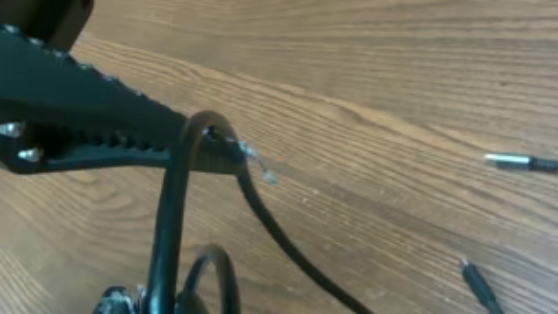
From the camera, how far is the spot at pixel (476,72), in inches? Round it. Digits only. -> 19
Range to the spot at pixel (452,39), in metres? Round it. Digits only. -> 0.52
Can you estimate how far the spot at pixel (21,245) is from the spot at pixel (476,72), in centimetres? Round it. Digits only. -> 48
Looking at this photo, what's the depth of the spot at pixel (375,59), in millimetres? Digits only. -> 540
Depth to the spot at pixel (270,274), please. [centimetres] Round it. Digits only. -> 48
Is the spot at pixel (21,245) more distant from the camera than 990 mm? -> no
